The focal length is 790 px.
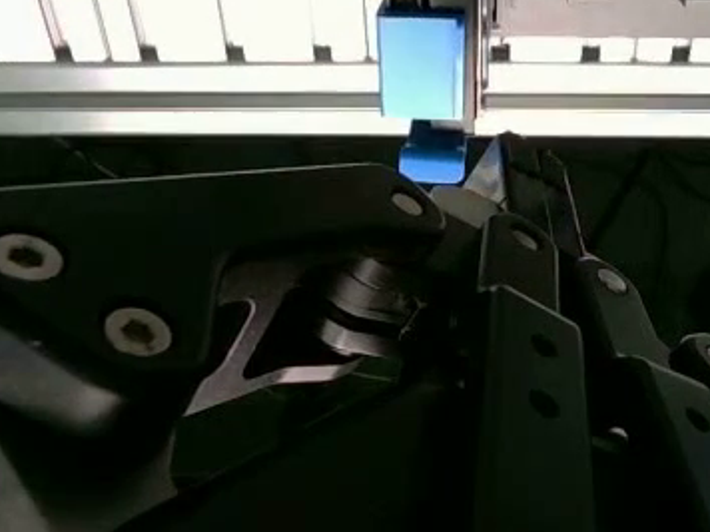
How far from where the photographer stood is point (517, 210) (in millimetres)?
141

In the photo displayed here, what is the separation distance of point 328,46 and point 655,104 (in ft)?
0.50

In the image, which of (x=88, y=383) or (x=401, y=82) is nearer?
(x=88, y=383)

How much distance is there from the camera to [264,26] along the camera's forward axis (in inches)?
13.90

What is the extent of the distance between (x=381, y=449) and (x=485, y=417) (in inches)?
0.43

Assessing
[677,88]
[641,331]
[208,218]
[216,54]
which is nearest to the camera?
[208,218]

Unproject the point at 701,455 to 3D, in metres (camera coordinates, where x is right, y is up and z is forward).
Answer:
(0.039, -0.021, 0.085)

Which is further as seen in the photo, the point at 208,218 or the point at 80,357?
the point at 208,218

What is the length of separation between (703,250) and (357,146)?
0.63 metres

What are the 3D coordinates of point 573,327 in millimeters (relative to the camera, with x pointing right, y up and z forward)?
(29, -8, 101)

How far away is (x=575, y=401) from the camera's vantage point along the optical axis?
87 mm

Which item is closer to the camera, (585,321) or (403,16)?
(585,321)

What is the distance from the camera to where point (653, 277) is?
4.524ft

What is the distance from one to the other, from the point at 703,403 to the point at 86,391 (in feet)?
0.23

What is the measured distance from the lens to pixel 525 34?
331 mm

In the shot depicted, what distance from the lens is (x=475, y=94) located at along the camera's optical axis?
19.2 cm

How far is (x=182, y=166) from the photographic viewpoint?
1.39 metres

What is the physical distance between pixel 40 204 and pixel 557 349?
0.06m

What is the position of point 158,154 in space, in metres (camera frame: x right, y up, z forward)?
(-0.327, 0.189, 1.381)

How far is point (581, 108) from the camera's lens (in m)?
0.35

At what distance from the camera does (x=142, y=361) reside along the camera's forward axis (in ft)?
0.24

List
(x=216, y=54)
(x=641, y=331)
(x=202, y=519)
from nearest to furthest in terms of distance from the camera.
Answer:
(x=202, y=519) → (x=641, y=331) → (x=216, y=54)
